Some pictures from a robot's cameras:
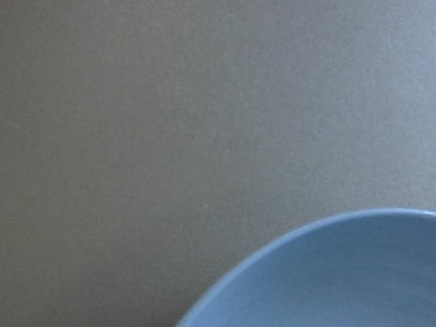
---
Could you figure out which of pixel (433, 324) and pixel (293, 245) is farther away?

pixel (433, 324)

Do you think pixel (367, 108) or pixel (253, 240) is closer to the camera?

pixel (253, 240)

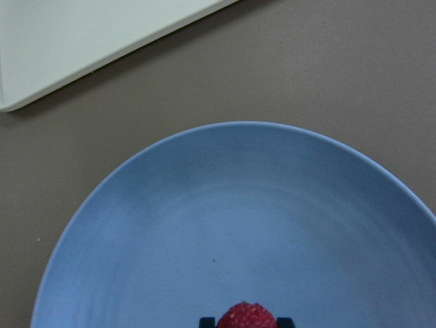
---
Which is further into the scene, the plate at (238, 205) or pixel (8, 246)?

pixel (8, 246)

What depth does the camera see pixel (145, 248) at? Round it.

roughly 20cm

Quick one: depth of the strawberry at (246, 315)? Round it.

roughly 13cm

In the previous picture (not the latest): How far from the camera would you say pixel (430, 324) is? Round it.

roughly 21cm

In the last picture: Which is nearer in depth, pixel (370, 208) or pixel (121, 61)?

pixel (370, 208)

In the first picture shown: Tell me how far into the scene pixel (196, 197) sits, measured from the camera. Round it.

roughly 20cm

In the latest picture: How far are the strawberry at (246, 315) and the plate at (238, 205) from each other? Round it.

roughly 7cm

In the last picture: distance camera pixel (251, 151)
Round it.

roughly 19cm

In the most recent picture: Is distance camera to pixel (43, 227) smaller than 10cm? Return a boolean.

false

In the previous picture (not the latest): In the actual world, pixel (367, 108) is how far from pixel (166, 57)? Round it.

roughly 9cm

